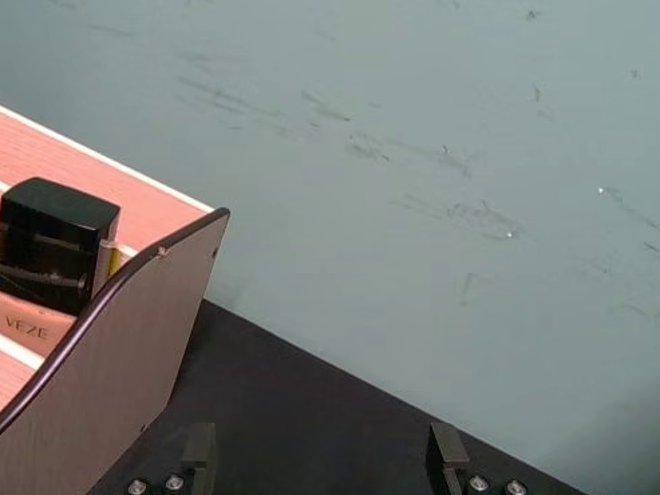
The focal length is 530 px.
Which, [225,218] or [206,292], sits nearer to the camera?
[225,218]

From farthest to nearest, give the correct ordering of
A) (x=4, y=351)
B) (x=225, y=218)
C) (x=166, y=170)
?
(x=166, y=170)
(x=225, y=218)
(x=4, y=351)

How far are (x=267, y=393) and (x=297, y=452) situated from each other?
0.172 feet

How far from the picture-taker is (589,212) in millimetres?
363

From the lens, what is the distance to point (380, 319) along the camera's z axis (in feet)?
1.39

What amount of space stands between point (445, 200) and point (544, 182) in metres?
0.07

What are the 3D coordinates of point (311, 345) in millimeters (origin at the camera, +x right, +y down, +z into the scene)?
(-16, 84, 447)

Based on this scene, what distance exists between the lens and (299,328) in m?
0.45

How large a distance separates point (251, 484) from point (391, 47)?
291 millimetres

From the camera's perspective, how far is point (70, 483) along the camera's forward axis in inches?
8.64

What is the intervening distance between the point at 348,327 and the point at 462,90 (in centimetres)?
19.8

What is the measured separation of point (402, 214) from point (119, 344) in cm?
24.1

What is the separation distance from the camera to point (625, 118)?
34.3cm

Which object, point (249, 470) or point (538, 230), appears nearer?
point (249, 470)

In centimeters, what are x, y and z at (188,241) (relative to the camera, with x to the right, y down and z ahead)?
(-6.2, -0.3, 22.8)

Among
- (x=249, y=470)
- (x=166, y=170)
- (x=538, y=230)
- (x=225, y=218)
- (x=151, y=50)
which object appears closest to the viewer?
(x=225, y=218)

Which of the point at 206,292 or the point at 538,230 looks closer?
the point at 538,230

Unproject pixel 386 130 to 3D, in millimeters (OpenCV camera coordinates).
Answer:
(39, -82, 379)

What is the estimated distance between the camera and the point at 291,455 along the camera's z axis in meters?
0.32

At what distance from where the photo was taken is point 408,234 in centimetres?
39.8

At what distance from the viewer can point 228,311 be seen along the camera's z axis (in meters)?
0.43

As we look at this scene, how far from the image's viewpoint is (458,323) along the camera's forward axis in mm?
409

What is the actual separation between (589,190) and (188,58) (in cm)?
30.1
